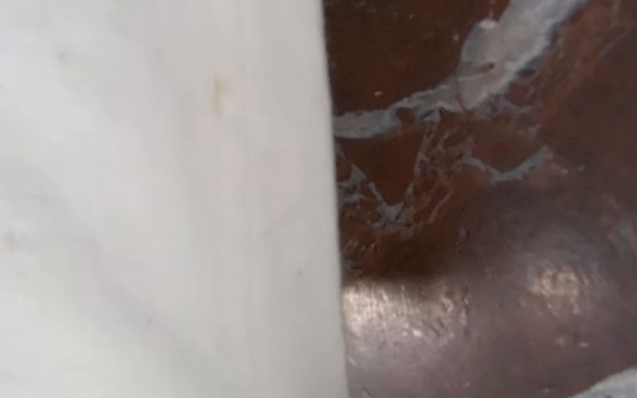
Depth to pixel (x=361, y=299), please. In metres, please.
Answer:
0.132 m
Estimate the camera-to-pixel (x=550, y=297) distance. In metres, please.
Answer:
0.125 m
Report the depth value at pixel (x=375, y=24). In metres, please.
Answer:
0.112 m
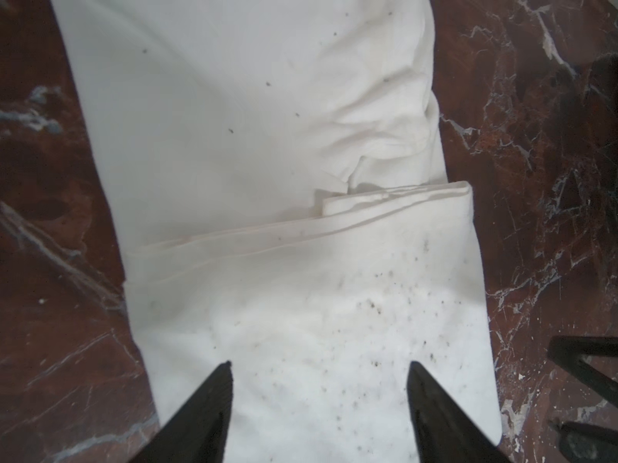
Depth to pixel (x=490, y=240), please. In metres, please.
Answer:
0.224 m
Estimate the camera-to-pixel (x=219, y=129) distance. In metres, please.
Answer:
0.140 m
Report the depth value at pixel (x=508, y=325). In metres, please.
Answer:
0.231 m
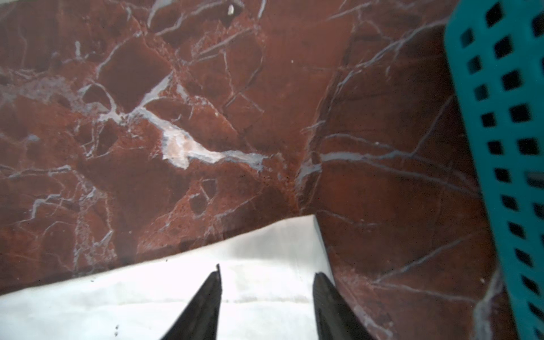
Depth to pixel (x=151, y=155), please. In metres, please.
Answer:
0.119 m
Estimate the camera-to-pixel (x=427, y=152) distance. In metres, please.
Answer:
0.098 m
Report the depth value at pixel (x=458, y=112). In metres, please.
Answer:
0.095 m
